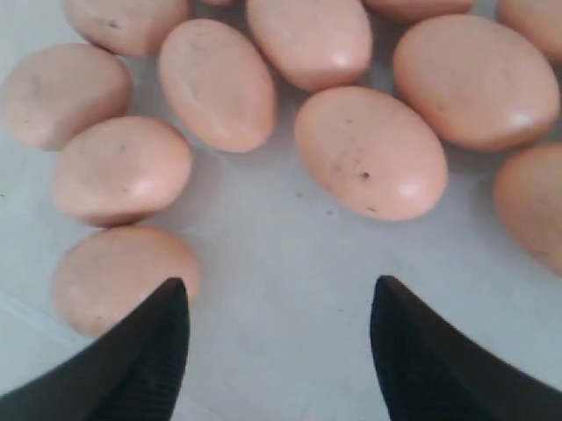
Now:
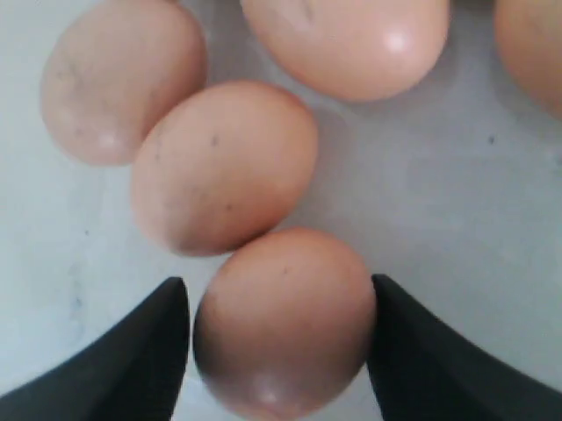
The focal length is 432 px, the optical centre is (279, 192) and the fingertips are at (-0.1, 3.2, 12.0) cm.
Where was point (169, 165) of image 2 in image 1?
[88, 157]
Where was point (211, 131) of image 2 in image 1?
[120, 141]
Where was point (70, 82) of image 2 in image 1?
[30, 87]
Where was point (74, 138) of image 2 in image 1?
[22, 125]
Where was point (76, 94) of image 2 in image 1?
[32, 96]
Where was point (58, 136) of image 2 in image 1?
[9, 120]
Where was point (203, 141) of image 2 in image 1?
[114, 147]
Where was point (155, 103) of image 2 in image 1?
[88, 116]
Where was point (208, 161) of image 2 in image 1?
[115, 160]
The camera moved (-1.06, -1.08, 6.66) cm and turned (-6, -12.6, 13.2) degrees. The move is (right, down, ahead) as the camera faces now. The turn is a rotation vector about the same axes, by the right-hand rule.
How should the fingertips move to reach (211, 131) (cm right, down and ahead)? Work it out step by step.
Match in image 1: (120, 141)
Lens distortion: small
With the camera's turn undone = (120, 141) rotated by (6, 12.6, -13.2) degrees = (207, 125)
Parallax in y = 125 - 131 = -6 px, too small to triangulate
Estimated depth: about 10.4 cm
Right of the camera = (x - centre x) * depth / focal length = (211 - 279) * 10.4 / 432 = -1.6 cm
Down from the camera = (y - centre y) * depth / focal length = (131 - 192) * 10.4 / 432 = -1.5 cm
From the fingertips = (right, down, depth) - fingertips = (-1.6, -1.5, 10.4) - (-0.1, 3.2, 12.0) = (-1.5, -4.7, -1.6) cm
Would closing now pinch that exact spot? no
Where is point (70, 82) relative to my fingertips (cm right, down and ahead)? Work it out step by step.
Match in image 1: (30, 87)
Lens distortion: small
With the camera's turn undone = (30, 87) rotated by (6, 12.6, -13.2) degrees = (119, 96)
Parallax in x = 119 - 70 = 49 px
Pixels from centre = 119 - 279 = -160 px
Depth = (focal length * move right - pixels from centre * move ahead) / parallax = (432 * (-1.06) - (-160) * 6.66) / 49 = (-457.92 - (-1065.6)) / 49 = 607.68 / 49 = 12.4 cm
Right of the camera = (x - centre x) * depth / focal length = (70 - 279) * 12.4 / 432 = -6.0 cm
Down from the camera = (y - centre y) * depth / focal length = (82 - 192) * 12.4 / 432 = -3.2 cm
From the fingertips = (right, down, depth) - fingertips = (-6.0, -3.2, 12.4) - (-0.1, 3.2, 12.0) = (-5.9, -6.4, 0.4) cm
Would closing now pinch that exact spot? no
